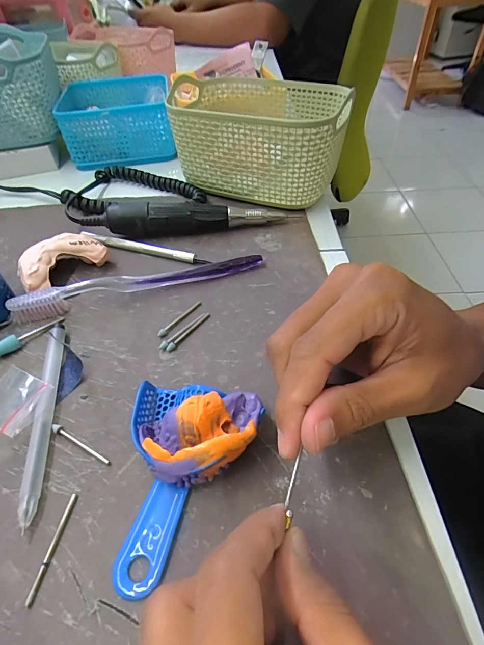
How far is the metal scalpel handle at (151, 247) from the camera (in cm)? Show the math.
Opposite edges: (86, 235), (208, 261)
Real span parallel to the image plane ≈ 10.7 cm
Apparent span = sqrt((208 - 86)^2 + (261 - 235)^2) = 125 px
Focal length ≈ 360 px
Depth = focal length * real span / apparent span = 360 * 10.7 / 125 = 30.8 cm
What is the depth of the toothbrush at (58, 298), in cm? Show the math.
Opposite edges: (9, 312), (262, 257)
Real span parallel to the image plane ≈ 19.7 cm
Apparent span = sqrt((262 - 9)^2 + (312 - 257)^2) = 259 px
Depth = focal length * real span / apparent span = 360 * 19.7 / 259 = 27.4 cm
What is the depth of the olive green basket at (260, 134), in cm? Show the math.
Opposite edges: (166, 106), (352, 106)
Real span parallel to the image plane ≈ 19.1 cm
Apparent span = 352 - 166 = 186 px
Depth = focal length * real span / apparent span = 360 * 19.1 / 186 = 37.0 cm
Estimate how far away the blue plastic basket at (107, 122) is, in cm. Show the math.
Opposite edges: (58, 127), (167, 114)
Real span parallel to the image plane ≈ 14.0 cm
Apparent span = sqrt((167 - 58)^2 + (127 - 114)^2) = 110 px
Depth = focal length * real span / apparent span = 360 * 14.0 / 110 = 45.8 cm
